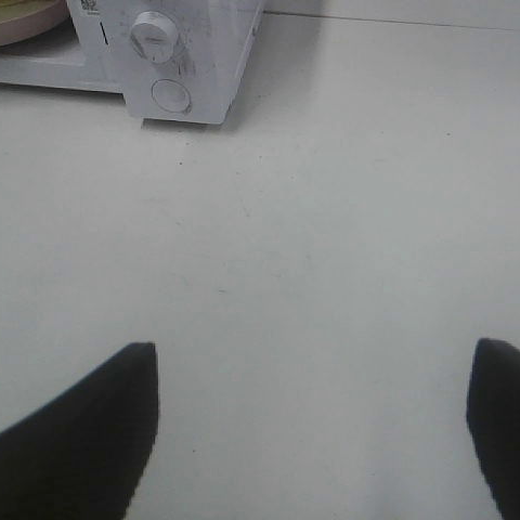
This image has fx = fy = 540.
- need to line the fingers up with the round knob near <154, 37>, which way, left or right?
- left
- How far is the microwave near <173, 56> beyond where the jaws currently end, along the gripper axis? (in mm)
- about 395 millimetres
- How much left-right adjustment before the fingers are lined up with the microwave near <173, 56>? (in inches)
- 4.4 inches to the left
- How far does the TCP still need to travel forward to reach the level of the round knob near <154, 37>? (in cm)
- about 36.9 centimetres
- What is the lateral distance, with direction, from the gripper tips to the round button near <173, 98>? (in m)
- 0.121 metres to the left
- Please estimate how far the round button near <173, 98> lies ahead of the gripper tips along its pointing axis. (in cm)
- about 41.8 centimetres
